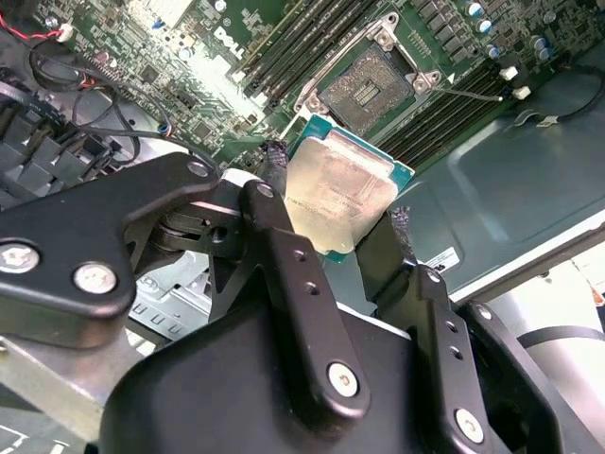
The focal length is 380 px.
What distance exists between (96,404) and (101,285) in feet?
0.058

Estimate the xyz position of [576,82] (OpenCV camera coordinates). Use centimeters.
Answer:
(19.8, -10.3, 26.7)

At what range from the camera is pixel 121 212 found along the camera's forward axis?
0.250 feet

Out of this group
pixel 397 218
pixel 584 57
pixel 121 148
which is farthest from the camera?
pixel 121 148

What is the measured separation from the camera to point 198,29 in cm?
27.7

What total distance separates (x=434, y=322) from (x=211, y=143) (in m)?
0.280

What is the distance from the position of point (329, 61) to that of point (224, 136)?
10.8 cm

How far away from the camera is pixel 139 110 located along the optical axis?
326 millimetres

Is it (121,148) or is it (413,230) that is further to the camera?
(121,148)

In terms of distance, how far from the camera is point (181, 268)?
30.6 centimetres

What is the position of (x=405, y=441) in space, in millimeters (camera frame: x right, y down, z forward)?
(18, 38, 66)

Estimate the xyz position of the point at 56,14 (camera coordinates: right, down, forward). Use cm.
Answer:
(-18.1, -15.6, 27.5)

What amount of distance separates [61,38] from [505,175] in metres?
0.342

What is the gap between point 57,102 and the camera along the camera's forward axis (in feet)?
0.983

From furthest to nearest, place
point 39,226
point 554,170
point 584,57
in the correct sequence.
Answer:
point 584,57 → point 554,170 → point 39,226

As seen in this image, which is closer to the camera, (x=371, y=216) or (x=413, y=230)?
(x=371, y=216)

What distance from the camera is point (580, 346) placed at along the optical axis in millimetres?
331

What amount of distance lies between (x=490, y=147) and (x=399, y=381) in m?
0.277

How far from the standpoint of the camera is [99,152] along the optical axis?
0.279 metres

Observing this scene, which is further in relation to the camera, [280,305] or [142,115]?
[142,115]

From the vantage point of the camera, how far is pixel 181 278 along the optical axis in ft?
1.025

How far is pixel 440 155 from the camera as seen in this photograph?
1.078 feet

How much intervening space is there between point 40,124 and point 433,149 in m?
0.300
